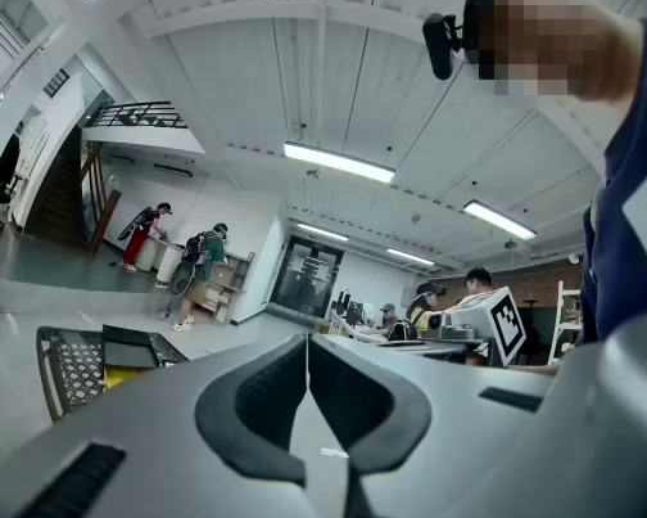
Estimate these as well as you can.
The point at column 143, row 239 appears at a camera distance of 10ft.
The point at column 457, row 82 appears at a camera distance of 3ft.
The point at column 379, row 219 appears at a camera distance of 13ft.
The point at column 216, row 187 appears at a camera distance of 12ft.
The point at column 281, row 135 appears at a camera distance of 7ft.
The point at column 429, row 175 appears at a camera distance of 7ft.
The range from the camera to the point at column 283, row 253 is 18ft.
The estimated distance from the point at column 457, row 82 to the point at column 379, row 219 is 10ft.
